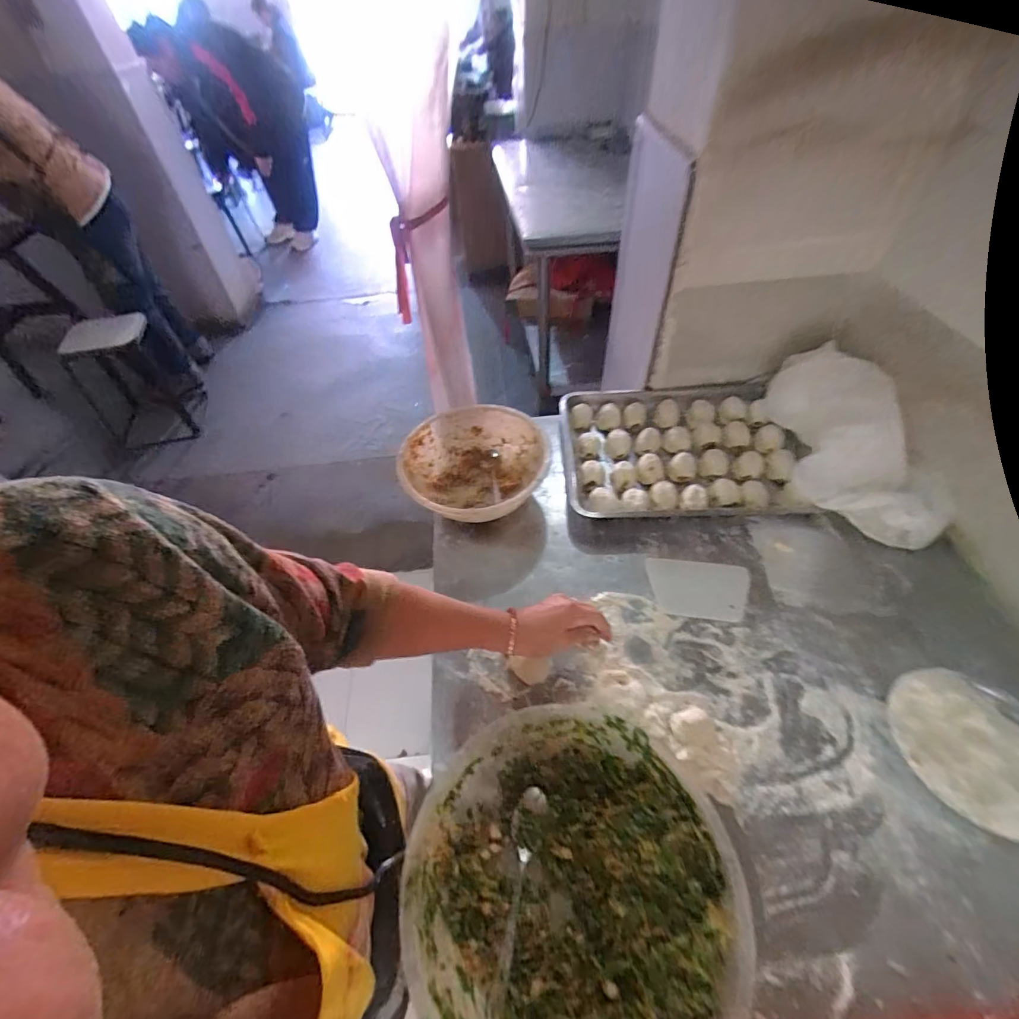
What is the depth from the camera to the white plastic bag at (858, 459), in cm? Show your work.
Edge pixels: (809, 350), (909, 550)
Actual size across the view: about 37.0 cm
Size in the image = sqrt((909 - 809)^2 + (550 - 350)^2) = 224 px
Focal length: about 450 px
Distance from the camera = focal length * actual size / size in the image = 450 * 37.0 / 224 = 74.3 cm
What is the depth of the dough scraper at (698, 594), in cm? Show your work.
Edge pixels: (648, 578), (750, 589)
Actual size across the view: about 15.7 cm
Size in the image = sqrt((750 - 648)^2 + (589 - 578)^2) = 103 px
Distance from the camera = focal length * actual size / size in the image = 450 * 15.7 / 103 = 68.6 cm
